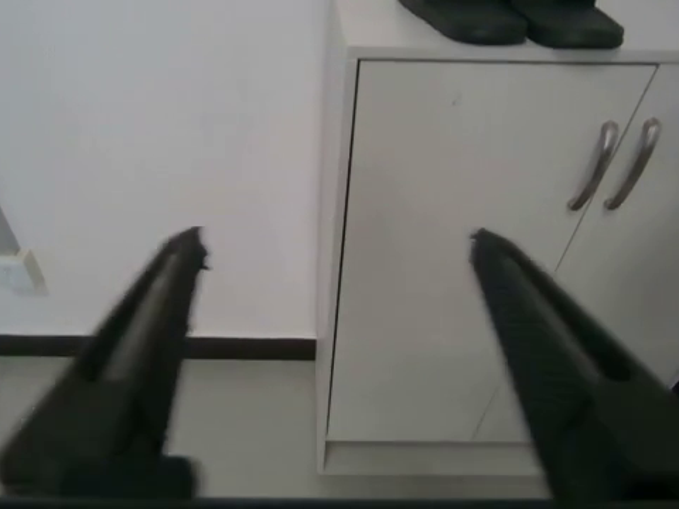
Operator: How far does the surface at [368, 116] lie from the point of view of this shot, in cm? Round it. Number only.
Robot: 39
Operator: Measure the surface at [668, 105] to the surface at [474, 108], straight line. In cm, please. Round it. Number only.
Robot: 17
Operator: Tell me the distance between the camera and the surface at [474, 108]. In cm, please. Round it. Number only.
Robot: 40
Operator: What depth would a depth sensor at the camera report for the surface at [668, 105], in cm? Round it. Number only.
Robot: 42
